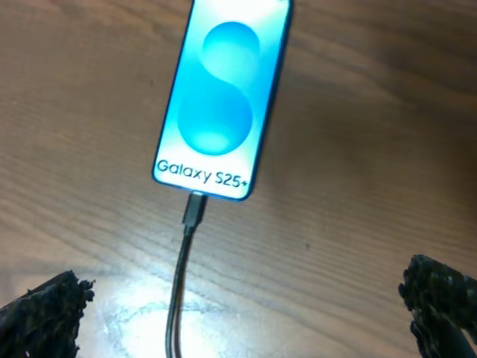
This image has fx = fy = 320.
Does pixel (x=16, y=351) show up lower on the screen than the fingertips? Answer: yes
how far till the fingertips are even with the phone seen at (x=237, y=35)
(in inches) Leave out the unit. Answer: 7.5
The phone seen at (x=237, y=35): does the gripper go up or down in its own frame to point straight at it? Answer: up
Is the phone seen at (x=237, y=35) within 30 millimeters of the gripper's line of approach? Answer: no
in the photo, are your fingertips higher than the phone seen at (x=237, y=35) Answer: no
